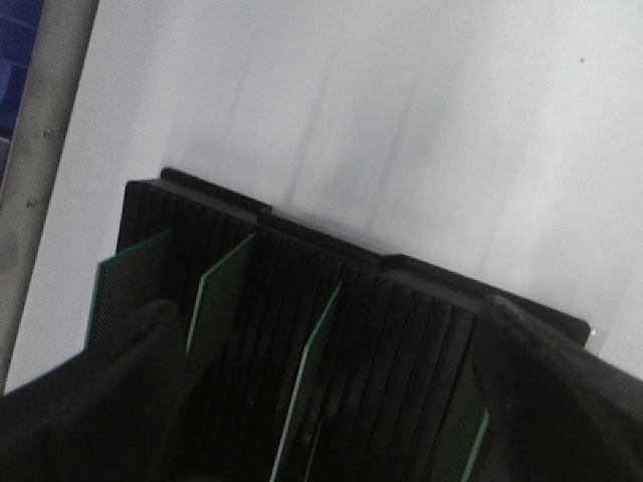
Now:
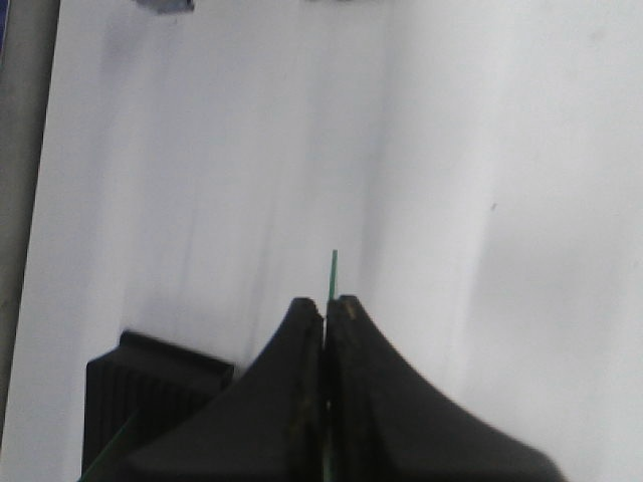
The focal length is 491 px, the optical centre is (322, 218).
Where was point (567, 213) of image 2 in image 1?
out of view
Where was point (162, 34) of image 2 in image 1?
out of view
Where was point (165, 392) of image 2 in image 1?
[201, 215]
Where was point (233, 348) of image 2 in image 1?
[273, 191]
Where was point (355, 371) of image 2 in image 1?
on the gripper
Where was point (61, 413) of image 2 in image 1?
[95, 244]
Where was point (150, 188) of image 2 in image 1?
[208, 23]
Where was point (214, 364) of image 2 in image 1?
[252, 204]
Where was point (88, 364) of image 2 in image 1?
[128, 182]
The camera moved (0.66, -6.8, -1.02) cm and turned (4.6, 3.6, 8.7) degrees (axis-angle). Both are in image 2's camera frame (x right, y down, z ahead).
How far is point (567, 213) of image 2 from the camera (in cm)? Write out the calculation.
Same point in image 1: out of view, so can't triangulate
Estimated depth ≈ 23.9 cm
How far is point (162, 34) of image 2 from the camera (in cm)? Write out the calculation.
Same point in image 1: out of view, so can't triangulate
Estimated depth ≈ 34.5 cm
